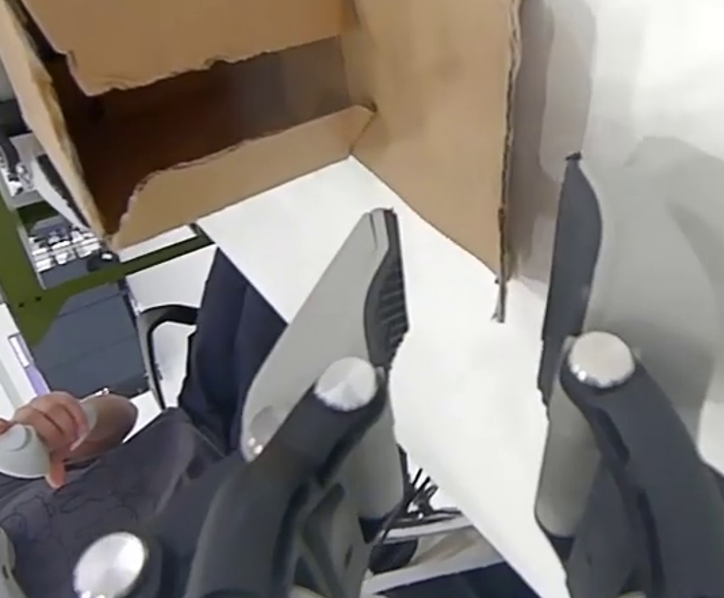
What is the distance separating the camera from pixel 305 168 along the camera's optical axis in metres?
0.191

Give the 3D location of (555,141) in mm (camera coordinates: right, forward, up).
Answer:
(37, 122, 31)

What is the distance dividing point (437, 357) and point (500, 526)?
0.247 feet

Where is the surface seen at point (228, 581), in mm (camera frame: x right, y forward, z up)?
(-13, 70, -27)

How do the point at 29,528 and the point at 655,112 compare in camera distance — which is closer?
the point at 655,112

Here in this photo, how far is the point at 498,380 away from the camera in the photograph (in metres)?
0.195

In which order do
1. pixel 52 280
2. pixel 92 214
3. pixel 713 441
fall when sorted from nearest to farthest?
pixel 713 441, pixel 92 214, pixel 52 280

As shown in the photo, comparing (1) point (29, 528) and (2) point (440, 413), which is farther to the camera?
(1) point (29, 528)

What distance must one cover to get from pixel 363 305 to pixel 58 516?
0.913 m

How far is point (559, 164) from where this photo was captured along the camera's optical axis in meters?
0.124

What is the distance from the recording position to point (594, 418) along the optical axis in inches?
3.03

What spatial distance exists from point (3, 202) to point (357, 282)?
110.1cm

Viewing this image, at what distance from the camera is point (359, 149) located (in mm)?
197

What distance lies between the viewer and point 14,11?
0.146m

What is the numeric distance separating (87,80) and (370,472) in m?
0.113

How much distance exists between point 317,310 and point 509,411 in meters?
0.110

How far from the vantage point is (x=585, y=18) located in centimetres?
10.0

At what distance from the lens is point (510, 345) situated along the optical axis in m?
0.179

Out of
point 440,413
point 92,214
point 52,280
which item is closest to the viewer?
point 92,214

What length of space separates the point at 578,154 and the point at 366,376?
0.055 metres

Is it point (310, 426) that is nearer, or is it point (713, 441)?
point (310, 426)

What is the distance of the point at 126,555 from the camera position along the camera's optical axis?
3.07 inches

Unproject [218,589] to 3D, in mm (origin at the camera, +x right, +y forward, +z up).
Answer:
(-14, 69, -28)
